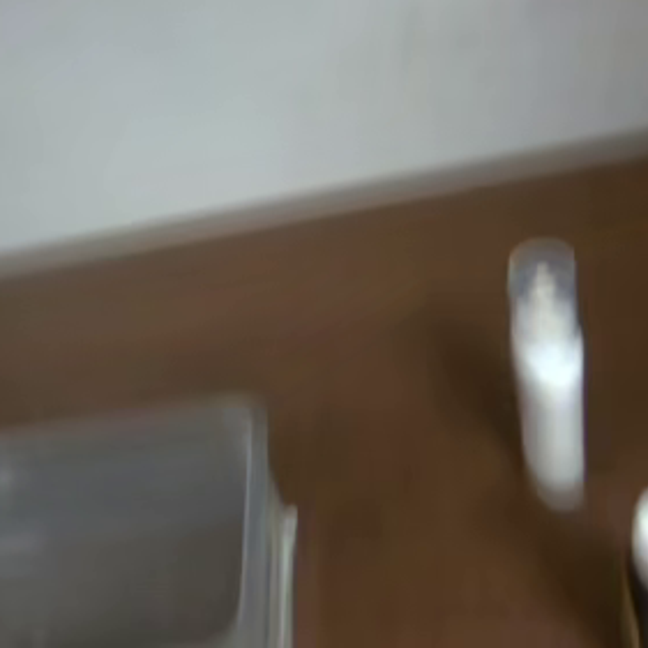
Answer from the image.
* **the bottle at pixel (563, 443) breadth:** 3 cm
* **range to the bottle at pixel (563, 443):** 38 cm
